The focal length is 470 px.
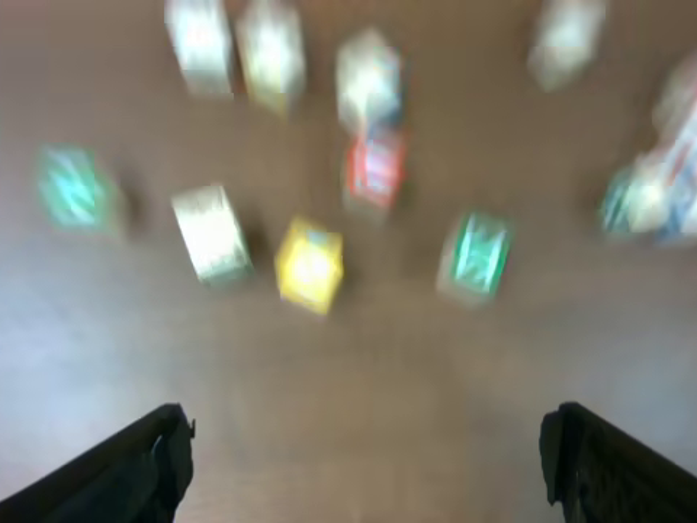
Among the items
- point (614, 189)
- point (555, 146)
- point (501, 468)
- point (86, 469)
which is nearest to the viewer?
point (86, 469)

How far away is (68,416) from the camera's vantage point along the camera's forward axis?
27.1 centimetres

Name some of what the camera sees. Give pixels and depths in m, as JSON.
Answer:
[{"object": "yellow cube", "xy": [308, 265], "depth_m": 0.268}, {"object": "green cube", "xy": [474, 254], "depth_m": 0.275}, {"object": "red cube", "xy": [373, 166], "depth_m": 0.284}]

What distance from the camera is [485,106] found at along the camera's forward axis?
1.094 ft

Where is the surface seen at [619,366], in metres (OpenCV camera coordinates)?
(0.176, 0.068, 0.294)

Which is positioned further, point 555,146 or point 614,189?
point 555,146

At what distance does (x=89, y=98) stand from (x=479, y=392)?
31.6 centimetres

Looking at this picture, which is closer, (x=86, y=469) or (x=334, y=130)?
(x=86, y=469)

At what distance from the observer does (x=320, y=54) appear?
0.336 metres

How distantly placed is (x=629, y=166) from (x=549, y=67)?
94 millimetres

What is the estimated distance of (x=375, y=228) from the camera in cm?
30.7

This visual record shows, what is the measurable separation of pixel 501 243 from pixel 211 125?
203 millimetres

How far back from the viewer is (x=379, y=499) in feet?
0.882

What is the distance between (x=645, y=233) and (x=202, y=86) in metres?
0.322

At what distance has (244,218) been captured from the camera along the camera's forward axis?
0.304m

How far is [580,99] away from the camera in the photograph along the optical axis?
1.114 feet

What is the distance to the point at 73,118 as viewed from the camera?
31.3cm

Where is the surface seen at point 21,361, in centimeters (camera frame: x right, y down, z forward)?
(-18.7, 5.7, 27.6)
